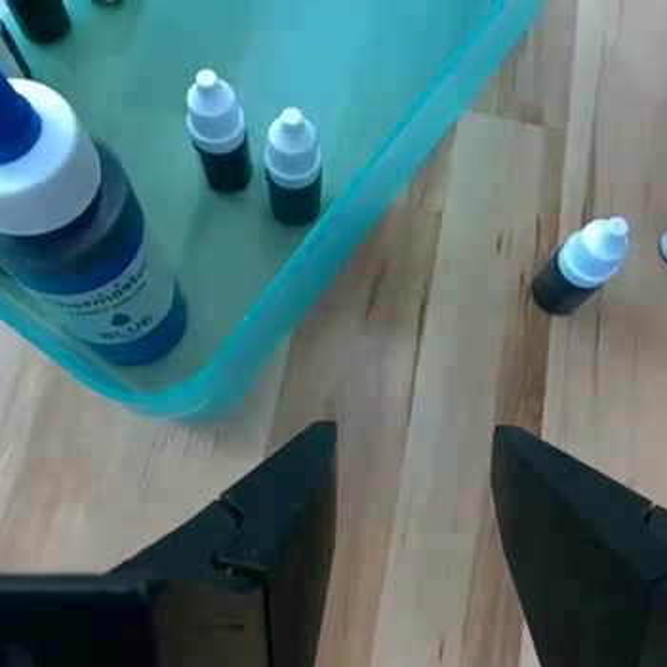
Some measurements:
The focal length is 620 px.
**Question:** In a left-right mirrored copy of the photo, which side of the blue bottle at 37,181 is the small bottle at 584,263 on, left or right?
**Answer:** Left

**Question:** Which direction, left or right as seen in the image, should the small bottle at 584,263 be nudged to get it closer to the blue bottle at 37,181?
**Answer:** Left

